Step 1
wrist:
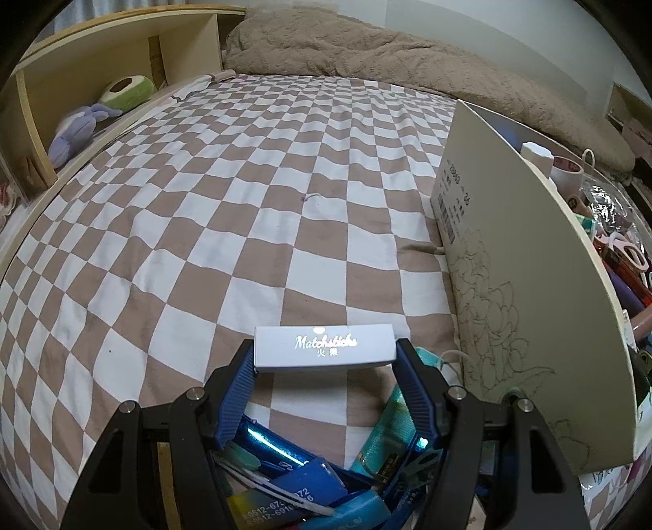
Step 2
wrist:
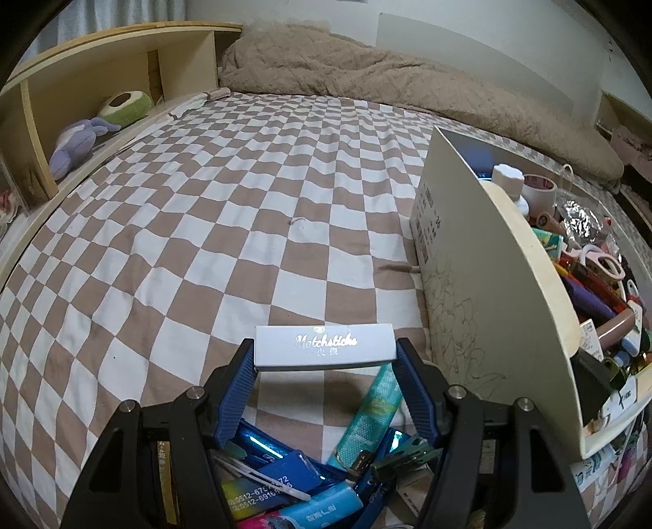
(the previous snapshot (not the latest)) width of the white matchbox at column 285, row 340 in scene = 0.8 inches
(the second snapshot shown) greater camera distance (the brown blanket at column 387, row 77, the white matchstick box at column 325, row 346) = the brown blanket
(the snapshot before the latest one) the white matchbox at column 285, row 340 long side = 2.5 inches
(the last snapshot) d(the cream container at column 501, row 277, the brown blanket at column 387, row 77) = 33.9 inches
